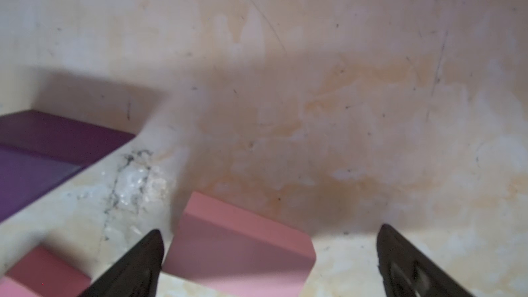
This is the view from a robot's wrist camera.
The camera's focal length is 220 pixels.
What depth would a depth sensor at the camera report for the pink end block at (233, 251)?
Depth: 9.2 cm.

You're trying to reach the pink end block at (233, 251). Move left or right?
My answer: left.

